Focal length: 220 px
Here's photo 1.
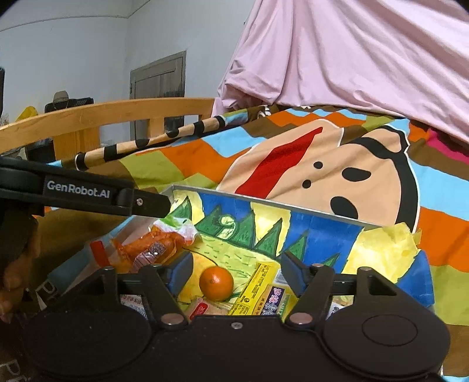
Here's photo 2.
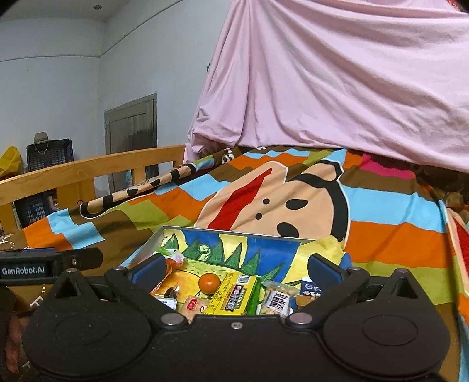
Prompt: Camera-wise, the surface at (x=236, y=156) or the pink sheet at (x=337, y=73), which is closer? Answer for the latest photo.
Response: pink sheet at (x=337, y=73)

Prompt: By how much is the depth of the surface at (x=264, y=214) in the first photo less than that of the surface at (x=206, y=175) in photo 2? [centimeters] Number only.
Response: 29.1

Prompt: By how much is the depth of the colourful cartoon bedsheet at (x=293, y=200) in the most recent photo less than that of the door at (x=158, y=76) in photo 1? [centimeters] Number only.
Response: 94.4

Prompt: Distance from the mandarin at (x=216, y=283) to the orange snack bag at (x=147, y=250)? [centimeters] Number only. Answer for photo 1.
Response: 8.6

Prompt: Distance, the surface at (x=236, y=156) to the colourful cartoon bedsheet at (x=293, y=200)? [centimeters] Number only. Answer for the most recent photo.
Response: 38.9

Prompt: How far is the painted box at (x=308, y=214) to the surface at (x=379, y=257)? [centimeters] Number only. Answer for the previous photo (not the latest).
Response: 10.9

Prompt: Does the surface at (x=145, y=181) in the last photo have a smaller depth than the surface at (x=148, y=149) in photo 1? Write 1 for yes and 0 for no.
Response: 0

